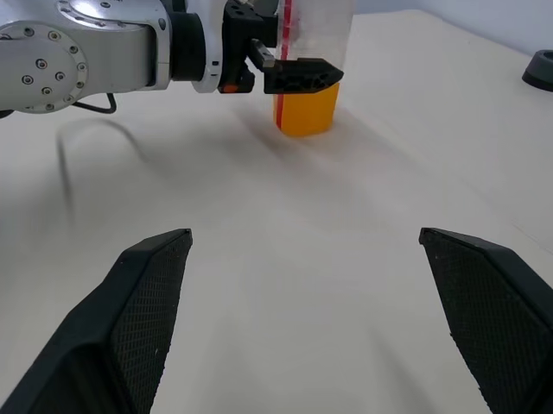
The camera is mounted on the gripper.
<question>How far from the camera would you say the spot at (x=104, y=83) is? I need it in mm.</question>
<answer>Roughly 229 mm from the viewpoint.</answer>
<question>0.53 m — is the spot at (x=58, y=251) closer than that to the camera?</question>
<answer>yes</answer>
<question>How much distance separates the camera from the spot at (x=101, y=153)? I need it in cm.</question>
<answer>I'd say 30.1 cm.</answer>
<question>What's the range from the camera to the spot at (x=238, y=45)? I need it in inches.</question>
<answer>The spot at (x=238, y=45) sits about 9.9 in away.</answer>
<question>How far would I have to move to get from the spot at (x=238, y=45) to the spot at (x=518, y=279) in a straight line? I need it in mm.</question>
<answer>Straight line: 239 mm.</answer>
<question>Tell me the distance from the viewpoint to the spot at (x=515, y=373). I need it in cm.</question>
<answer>About 6.4 cm from the camera.</answer>
